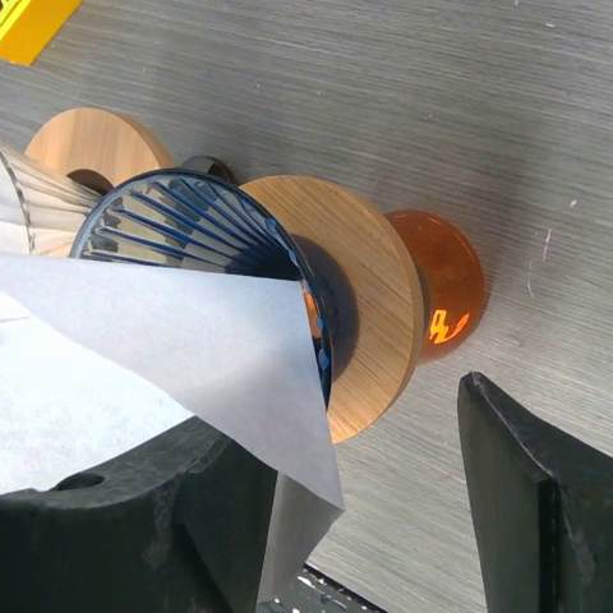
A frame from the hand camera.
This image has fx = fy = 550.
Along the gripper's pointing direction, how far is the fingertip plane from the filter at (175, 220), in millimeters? Roughly 47 mm
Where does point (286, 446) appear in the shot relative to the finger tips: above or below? Below
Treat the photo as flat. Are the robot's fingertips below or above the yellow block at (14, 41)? Below
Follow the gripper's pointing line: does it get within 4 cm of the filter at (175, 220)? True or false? False
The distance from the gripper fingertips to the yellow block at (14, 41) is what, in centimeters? Roughly 42.3 cm
